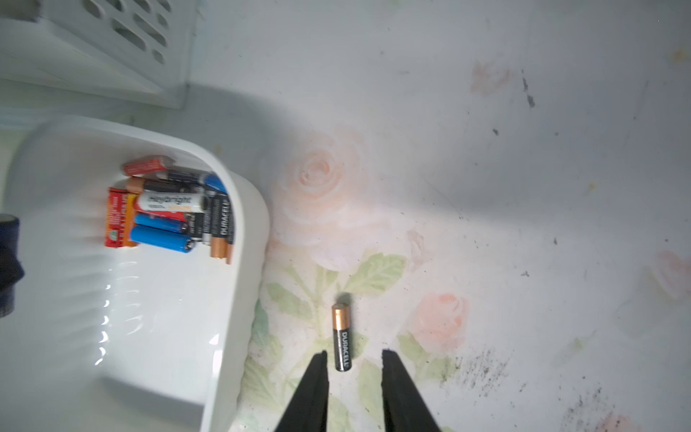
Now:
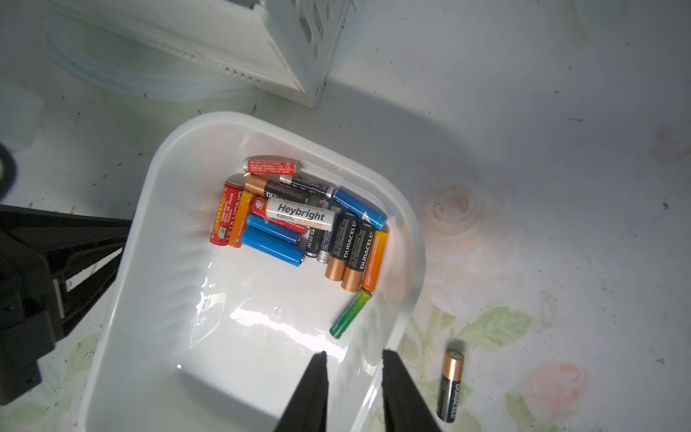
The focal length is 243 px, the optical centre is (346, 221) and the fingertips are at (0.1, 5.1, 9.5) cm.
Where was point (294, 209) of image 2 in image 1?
[163, 198]
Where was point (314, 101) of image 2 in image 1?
[177, 102]
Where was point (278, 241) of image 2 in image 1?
[163, 232]
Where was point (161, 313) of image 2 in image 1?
[62, 319]
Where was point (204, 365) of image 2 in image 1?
[122, 366]
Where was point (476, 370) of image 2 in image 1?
[366, 319]
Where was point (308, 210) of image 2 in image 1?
[176, 196]
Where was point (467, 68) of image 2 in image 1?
[303, 48]
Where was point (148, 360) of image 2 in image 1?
[59, 367]
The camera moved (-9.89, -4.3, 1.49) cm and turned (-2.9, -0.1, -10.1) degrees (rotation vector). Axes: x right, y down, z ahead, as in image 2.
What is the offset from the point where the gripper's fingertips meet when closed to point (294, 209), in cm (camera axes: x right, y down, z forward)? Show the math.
Match in image 1: (163, 198)
Lens distortion: small
With the camera's turn undone = (163, 198) rotated by (2.9, 0.1, 10.1) degrees = (170, 154)
Disparity in x = 170 − 294 = -124 px
Pixels from centre = 170 − 346 = -176 px
Depth = (focal length × move right − pixels from centre × move ahead) / disparity = (243 × (-9.89) − (-176) × 1.49) / (-124) = (-2403.27 − (-262.24)) / (-124) = -2141.03 / (-124) = 17.3 cm
Right of the camera = (x − centre x) × depth / focal length = (294 − 346) × 17.3 / 243 = -3.7 cm
Down from the camera = (y − centre y) × depth / focal length = (209 − 221) × 17.3 / 243 = -0.9 cm
From the fingertips = (right, down, depth) − fingertips = (-3.7, -0.9, 17.3) − (0.1, 5.1, 9.5) = (-3.8, -6.0, 7.8) cm
Would the fingertips close on that exact spot? no
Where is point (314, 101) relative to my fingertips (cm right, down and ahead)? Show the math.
Match in image 1: (177, 102)
Lens distortion: small
With the camera's turn undone = (177, 102) rotated by (2.9, 0.1, 10.1) degrees = (198, 58)
Disparity in x = 198 − 314 = -116 px
Pixels from centre = 198 − 346 = -148 px
Depth = (focal length × move right − pixels from centre × move ahead) / disparity = (243 × (-9.89) − (-148) × 1.49) / (-116) = (-2403.27 − (-220.52)) / (-116) = -2182.75 / (-116) = 18.8 cm
Right of the camera ≈ -2.5 cm
Down from the camera ≈ -8.7 cm
From the fingertips = (right, down, depth) − fingertips = (-2.5, -8.7, 18.8) − (0.1, 5.1, 9.5) = (-2.6, -13.8, 9.3) cm
Would the fingertips close on that exact spot? no
